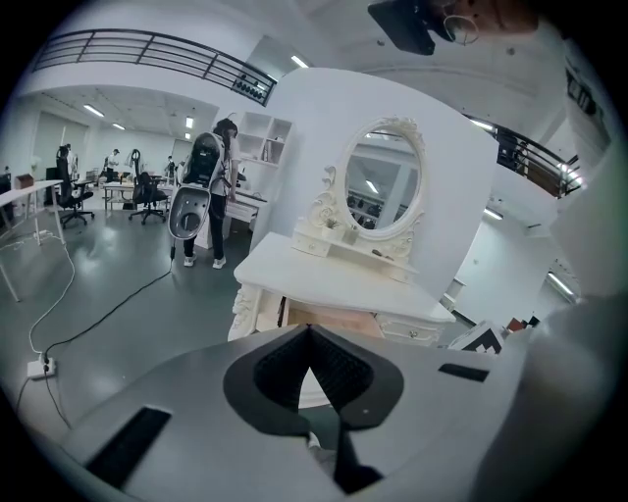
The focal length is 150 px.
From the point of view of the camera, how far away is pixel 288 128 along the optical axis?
1.58 m

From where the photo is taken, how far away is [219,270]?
58.16 inches

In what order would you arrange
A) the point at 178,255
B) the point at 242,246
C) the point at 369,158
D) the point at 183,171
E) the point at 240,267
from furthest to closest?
the point at 242,246, the point at 178,255, the point at 183,171, the point at 369,158, the point at 240,267

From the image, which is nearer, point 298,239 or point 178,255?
point 298,239

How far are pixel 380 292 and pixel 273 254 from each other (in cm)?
44.3

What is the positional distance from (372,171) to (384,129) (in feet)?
0.75

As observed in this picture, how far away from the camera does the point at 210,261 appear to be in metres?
1.54

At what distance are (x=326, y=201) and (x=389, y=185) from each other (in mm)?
383

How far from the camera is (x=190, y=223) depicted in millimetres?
1011

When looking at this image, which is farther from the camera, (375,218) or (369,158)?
(375,218)

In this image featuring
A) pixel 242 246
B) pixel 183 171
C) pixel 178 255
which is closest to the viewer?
pixel 183 171

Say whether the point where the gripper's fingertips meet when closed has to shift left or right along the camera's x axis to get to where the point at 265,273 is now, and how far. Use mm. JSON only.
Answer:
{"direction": "left", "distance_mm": 139}

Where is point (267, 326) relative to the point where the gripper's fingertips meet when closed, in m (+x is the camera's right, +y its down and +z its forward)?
(-0.155, 0.208, 0.346)

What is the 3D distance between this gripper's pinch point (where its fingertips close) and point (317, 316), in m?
0.43

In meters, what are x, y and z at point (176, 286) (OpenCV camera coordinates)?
(-1.188, 0.327, 1.019)

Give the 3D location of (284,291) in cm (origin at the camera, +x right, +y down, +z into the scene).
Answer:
(-7.2, 11.2, 38.3)

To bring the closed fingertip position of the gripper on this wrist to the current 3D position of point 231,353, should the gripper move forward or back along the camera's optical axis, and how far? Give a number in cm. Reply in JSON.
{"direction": "back", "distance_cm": 5.2}

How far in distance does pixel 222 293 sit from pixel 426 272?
66.26 inches

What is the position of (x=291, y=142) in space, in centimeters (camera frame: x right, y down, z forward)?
(-25.9, -145.8, 174.6)

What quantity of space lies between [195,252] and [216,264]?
413mm

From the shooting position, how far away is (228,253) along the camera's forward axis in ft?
6.01

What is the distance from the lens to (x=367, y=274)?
2.244 feet

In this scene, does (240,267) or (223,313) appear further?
(223,313)

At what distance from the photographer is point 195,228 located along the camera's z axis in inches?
40.54

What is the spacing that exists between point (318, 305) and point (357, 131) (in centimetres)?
77.0

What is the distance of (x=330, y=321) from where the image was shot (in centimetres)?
50.0

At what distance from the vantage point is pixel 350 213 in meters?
0.74
